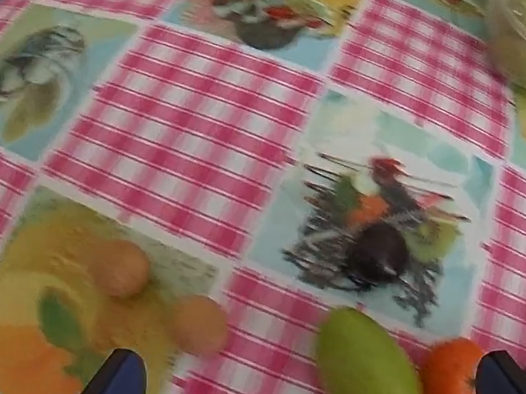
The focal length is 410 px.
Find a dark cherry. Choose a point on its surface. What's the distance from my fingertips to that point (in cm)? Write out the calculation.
Where the fingertips would meet: at (307, 346), depth ≈ 13.1 cm
Dark cherry: at (379, 257), depth ≈ 18.5 cm
Forward = object depth - fingertip depth = 18.5 - 13.1 = 5.4 cm
Right of the fingertips ≈ 3.2 cm
Down from the fingertips ≈ -2.6 cm
Straight-line distance = √(forward² + right² + down²) = √(5.4² + 3.2² + (-2.6)²) = 6.8 cm
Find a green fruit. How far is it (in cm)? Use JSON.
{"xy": [368, 376], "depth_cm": 15.4}
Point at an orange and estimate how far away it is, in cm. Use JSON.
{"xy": [450, 366], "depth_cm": 16.4}
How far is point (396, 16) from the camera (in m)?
0.28
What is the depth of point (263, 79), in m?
0.23
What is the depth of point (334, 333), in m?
0.16
